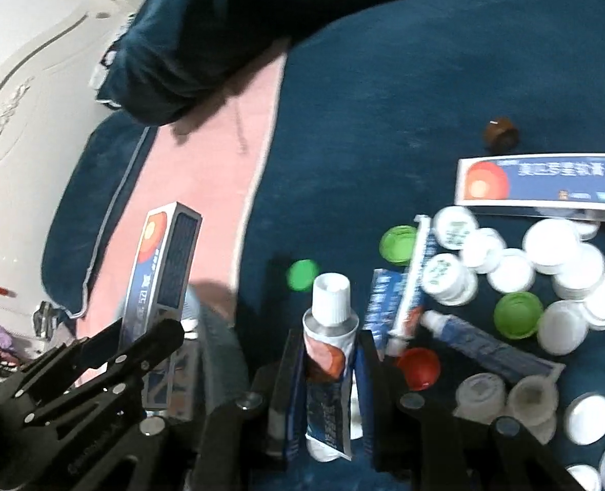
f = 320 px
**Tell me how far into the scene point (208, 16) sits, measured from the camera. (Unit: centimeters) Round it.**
35

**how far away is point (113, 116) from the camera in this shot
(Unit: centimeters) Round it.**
77

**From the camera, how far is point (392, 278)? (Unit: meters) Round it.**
0.22

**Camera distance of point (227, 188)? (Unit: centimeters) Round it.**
42

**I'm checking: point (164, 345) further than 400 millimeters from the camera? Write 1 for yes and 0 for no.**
0

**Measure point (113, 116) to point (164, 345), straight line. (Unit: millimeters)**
908

